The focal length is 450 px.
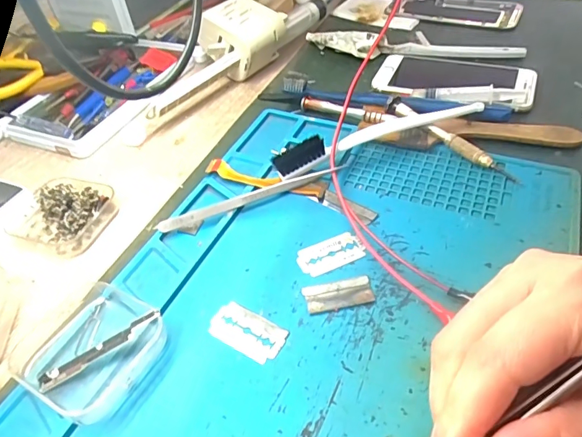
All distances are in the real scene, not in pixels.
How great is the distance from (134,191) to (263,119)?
4.90 inches

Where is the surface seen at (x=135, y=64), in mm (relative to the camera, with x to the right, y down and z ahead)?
(-166, -165, 473)

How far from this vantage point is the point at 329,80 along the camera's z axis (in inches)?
17.30

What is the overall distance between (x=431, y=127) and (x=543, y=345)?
0.220 m

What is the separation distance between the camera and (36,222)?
0.321 m

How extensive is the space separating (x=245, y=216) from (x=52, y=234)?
0.450 ft

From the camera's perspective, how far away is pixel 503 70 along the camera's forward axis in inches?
16.22

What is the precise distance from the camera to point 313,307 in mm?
250

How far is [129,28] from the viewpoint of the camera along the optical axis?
19.69 inches

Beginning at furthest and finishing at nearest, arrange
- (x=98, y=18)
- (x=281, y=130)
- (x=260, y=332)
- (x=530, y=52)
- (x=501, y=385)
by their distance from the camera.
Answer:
1. (x=98, y=18)
2. (x=530, y=52)
3. (x=281, y=130)
4. (x=260, y=332)
5. (x=501, y=385)

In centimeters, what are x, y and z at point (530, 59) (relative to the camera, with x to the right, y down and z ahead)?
(22.1, -14.7, 41.5)

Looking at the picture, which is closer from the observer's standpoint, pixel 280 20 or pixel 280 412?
pixel 280 412

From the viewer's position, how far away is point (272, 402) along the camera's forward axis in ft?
0.710

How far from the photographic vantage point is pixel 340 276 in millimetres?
264

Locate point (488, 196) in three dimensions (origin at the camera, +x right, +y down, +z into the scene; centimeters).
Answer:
(13.4, -1.5, 30.3)

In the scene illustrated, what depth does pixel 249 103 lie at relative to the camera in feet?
1.384

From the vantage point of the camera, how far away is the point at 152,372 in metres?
0.231

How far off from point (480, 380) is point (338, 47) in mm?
386

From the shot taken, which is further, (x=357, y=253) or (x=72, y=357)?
(x=357, y=253)

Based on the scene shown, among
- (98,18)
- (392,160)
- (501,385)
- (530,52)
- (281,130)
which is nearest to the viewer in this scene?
(501,385)

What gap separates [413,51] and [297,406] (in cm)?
37.2

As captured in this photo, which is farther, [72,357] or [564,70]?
[564,70]

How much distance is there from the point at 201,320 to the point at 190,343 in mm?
14
